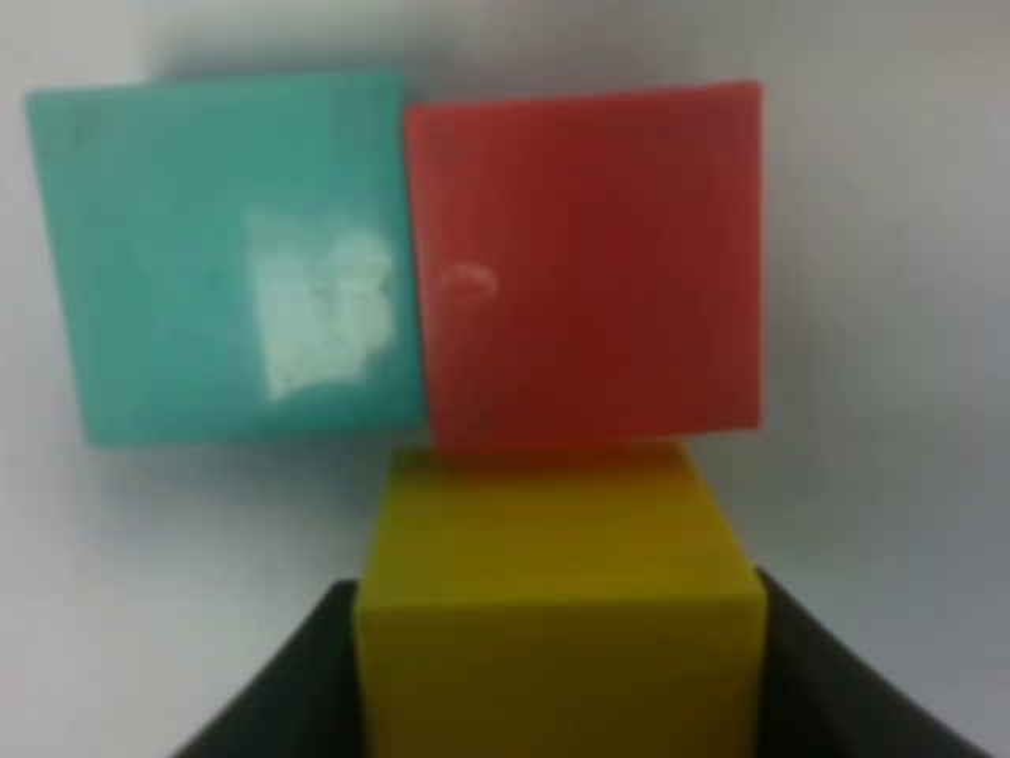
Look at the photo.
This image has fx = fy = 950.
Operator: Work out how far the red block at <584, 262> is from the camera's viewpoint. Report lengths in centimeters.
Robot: 10.6 centimeters, roughly.
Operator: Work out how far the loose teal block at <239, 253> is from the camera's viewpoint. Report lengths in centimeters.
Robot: 10.9 centimeters, roughly.
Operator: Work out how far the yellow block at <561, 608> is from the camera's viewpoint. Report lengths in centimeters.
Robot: 9.6 centimeters, roughly.
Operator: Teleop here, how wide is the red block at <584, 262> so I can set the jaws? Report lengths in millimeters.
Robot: My estimate is 38 millimeters.
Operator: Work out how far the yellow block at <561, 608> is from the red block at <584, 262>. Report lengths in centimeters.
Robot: approx 3.8 centimeters
